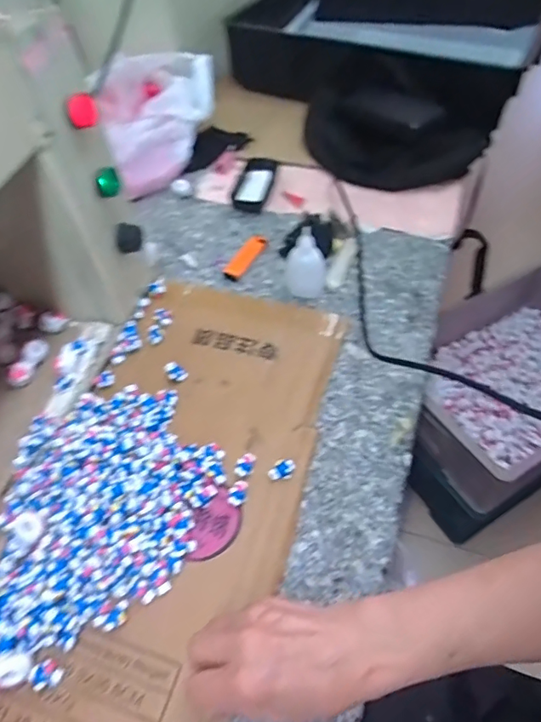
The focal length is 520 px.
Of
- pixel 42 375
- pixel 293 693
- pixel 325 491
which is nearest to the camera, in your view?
pixel 293 693

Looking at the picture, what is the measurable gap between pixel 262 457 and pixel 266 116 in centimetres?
66.2

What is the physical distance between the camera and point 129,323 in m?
0.585

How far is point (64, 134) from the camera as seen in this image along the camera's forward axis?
0.440 meters

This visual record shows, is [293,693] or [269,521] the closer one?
[293,693]

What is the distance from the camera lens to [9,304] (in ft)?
1.856

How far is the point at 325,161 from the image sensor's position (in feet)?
2.570

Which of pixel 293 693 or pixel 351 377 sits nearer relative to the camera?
pixel 293 693

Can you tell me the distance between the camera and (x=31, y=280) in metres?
0.535

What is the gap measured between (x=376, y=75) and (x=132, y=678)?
82.5cm

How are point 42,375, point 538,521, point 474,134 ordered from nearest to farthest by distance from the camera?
1. point 42,375
2. point 474,134
3. point 538,521

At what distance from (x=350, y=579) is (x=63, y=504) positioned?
245 mm

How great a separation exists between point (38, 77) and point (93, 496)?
33.9cm

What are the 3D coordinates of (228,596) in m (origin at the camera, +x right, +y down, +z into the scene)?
(-0.033, 0.182, 0.399)

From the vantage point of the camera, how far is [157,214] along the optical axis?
737mm

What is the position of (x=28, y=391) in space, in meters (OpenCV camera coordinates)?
(-0.246, 0.031, 0.524)

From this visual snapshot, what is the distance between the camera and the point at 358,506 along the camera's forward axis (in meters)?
0.455

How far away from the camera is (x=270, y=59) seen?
87.5 centimetres

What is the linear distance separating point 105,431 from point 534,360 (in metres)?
1.041

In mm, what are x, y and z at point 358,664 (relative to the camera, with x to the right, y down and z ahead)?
(54, 186, 317)

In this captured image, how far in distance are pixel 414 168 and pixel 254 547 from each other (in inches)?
22.67

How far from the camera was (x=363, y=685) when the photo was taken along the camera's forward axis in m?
0.314

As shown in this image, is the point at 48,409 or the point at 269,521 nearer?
the point at 269,521
